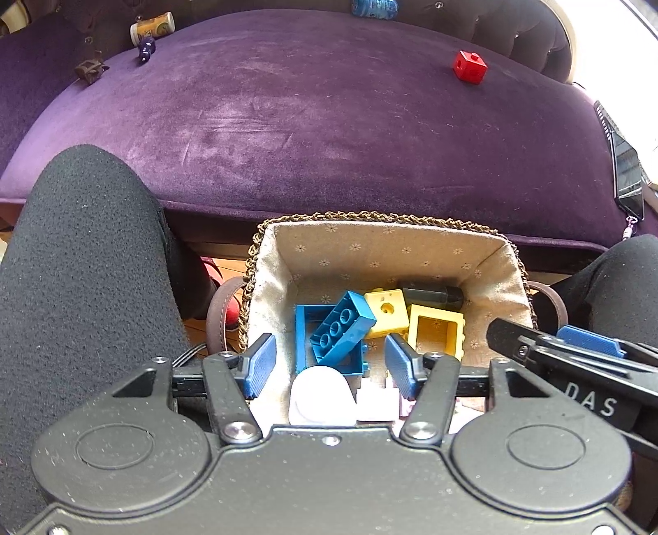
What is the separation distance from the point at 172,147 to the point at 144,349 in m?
0.218

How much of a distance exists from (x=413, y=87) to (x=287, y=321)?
0.315 meters

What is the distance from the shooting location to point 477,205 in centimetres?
26.9

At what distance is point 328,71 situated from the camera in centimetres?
32.3

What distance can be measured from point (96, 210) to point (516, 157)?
0.398 metres

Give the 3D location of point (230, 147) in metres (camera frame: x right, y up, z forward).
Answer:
(-0.095, 0.113, 0.260)

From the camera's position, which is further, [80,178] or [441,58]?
[441,58]

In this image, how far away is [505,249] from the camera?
0.250m

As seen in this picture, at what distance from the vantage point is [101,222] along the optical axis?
0.121 meters

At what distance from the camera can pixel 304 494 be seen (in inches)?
1.69

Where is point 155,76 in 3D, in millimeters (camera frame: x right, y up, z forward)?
(-238, 259, 302)

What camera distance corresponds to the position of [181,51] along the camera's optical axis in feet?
1.093

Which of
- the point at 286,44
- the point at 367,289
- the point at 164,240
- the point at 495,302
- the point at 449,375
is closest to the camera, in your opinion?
the point at 449,375

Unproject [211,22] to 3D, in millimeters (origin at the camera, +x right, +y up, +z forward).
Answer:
(-222, 454, 396)

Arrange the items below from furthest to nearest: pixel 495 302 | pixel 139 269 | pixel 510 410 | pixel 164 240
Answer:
pixel 495 302 > pixel 164 240 > pixel 139 269 > pixel 510 410

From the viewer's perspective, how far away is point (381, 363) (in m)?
0.280

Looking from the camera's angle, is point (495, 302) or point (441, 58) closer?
point (495, 302)

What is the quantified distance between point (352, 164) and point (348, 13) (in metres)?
0.419

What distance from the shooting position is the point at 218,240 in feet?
0.896

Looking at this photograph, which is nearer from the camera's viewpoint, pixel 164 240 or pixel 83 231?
pixel 83 231

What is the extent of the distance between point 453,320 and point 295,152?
21.5 centimetres

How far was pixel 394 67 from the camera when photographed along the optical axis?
0.346 m

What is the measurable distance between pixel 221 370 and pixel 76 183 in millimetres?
130
